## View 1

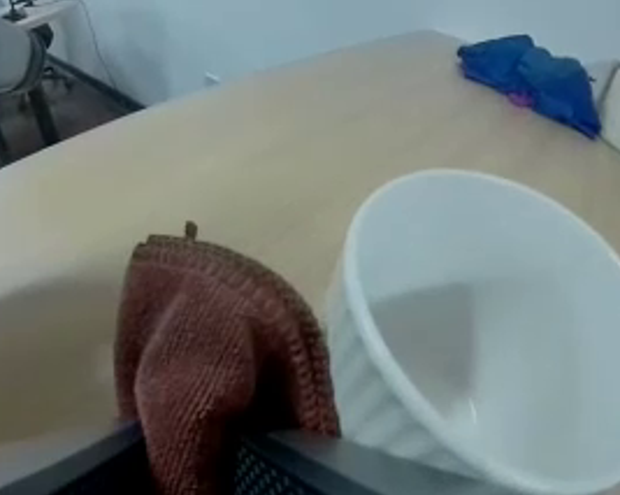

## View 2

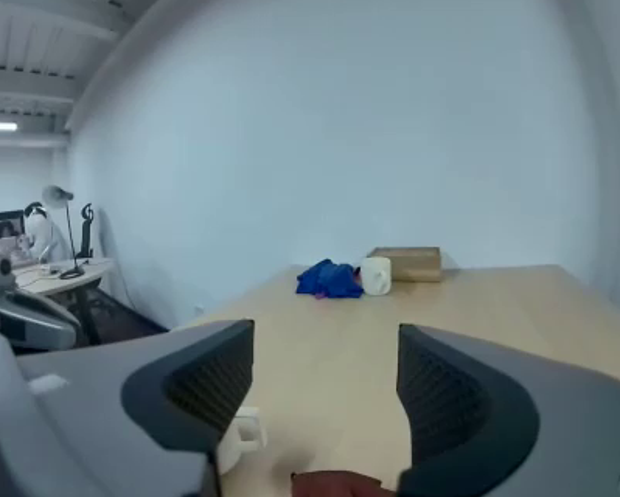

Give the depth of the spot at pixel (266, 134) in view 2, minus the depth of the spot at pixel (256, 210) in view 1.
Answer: 63.2 cm
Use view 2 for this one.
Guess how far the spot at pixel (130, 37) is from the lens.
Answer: 113.9 cm
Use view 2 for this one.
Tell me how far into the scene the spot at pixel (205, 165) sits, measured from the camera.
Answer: 107.2 cm
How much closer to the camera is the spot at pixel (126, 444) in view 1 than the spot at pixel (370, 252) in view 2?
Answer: 70.7 cm
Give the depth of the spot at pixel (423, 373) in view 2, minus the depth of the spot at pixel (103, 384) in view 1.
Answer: -5.9 cm
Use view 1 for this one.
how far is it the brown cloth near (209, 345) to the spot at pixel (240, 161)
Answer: 20.4 cm
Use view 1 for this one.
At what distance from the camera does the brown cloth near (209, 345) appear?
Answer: 8.2 cm
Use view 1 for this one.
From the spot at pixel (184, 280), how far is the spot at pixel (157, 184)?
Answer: 17.0 cm
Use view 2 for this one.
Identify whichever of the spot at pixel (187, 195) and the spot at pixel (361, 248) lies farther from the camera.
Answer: The spot at pixel (187, 195)
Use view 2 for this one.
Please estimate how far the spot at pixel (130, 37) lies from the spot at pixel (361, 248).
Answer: 229.5 cm
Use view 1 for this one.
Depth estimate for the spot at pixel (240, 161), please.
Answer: 26.3 cm
